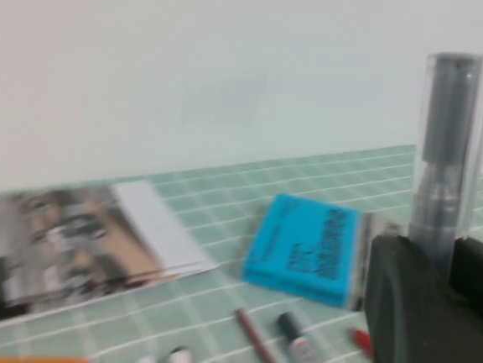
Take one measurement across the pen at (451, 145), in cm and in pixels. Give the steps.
Actual size ≈ 4.2 cm
Edge pixels: (436, 262), (463, 53)
Size in the image = √((463 − 436)² + (262 − 53)²) = 211 px
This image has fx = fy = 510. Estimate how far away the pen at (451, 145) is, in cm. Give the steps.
Depth = focal length × actual size ÷ size in the image = 510 × 4.2 ÷ 211 = 10.2 cm
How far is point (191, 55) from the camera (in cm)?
67.0
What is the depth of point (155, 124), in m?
0.695
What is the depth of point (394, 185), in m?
0.791
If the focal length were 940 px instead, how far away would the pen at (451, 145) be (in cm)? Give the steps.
Depth = focal length × actual size ÷ size in the image = 940 × 4.2 ÷ 211 = 18.7 cm
